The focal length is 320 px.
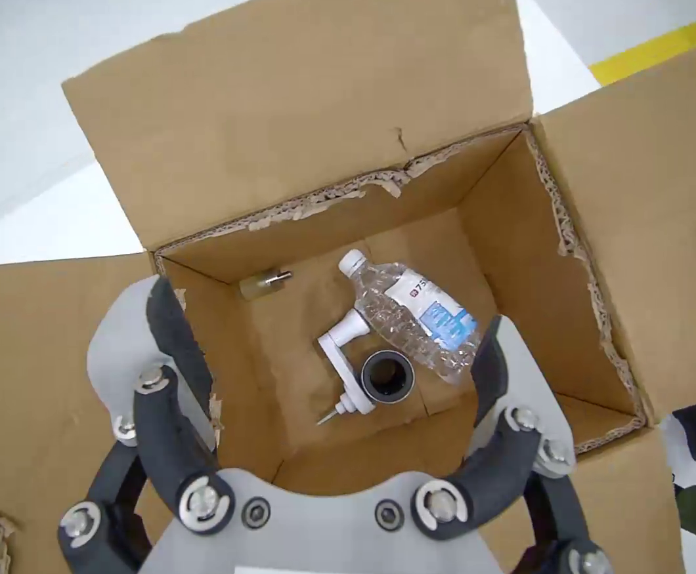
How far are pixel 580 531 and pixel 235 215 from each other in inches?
8.77

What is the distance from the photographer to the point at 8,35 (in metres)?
0.537

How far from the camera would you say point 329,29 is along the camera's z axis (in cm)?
19.6

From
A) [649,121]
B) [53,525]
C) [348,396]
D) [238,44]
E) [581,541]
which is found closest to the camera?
[581,541]

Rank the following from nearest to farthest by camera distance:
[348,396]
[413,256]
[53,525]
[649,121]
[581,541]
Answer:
1. [581,541]
2. [53,525]
3. [649,121]
4. [348,396]
5. [413,256]

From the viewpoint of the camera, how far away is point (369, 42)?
20.3 cm

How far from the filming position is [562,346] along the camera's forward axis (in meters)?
0.279

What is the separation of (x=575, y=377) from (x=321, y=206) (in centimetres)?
25.5

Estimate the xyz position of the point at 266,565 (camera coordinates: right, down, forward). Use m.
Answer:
(-0.014, 0.047, 0.049)

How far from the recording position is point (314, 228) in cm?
28.1

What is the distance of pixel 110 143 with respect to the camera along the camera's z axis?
0.186 m

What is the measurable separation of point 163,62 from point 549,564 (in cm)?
28.2

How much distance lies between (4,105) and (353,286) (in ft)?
2.447

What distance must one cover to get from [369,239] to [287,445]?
0.854 feet

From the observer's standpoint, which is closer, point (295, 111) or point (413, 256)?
point (295, 111)

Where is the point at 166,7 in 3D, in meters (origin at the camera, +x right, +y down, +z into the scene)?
(-0.358, -0.560, 0.572)

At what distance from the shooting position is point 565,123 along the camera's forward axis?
23.4 cm

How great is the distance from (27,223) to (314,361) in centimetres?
45.9

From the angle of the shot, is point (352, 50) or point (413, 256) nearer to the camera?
point (352, 50)

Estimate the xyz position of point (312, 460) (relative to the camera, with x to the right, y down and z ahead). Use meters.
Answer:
(-0.038, 0.187, 0.329)

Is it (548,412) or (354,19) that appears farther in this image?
(354,19)

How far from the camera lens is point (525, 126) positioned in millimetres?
240

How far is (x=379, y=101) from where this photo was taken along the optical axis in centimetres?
21.4
